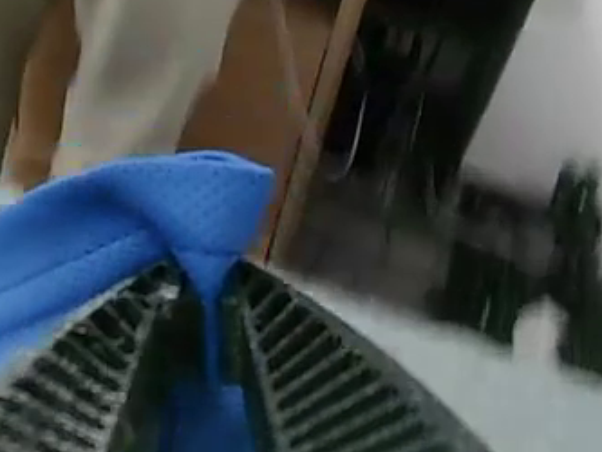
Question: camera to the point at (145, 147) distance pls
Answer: about 0.91 m

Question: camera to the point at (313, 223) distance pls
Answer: about 1.57 m

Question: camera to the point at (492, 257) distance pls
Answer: about 1.49 m

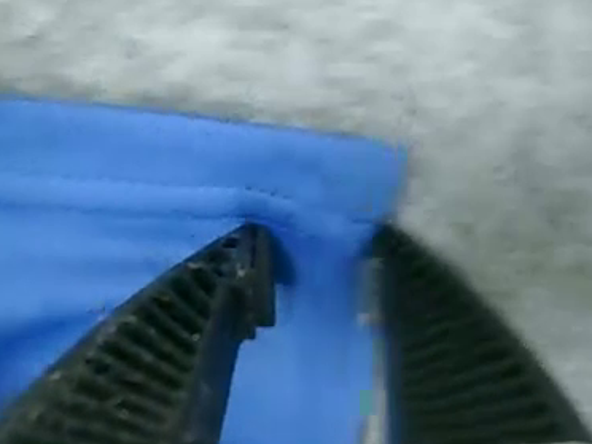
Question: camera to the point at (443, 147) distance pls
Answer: about 0.13 m

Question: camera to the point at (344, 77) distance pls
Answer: about 0.13 m

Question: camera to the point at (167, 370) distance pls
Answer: about 0.10 m

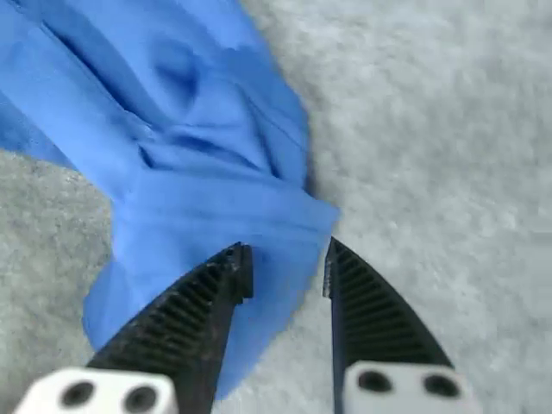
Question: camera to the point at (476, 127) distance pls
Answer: about 0.16 m

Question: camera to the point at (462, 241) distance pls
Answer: about 0.18 m

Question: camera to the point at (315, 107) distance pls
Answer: about 0.17 m

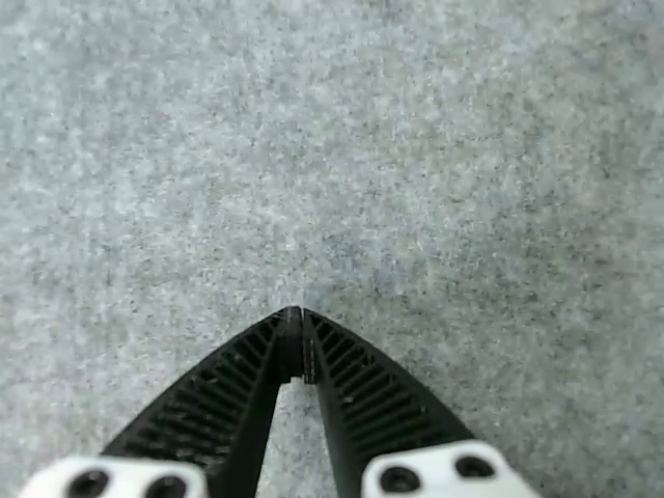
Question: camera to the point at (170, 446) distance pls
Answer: about 0.08 m

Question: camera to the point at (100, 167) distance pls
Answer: about 0.16 m

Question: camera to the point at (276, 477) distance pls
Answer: about 0.15 m

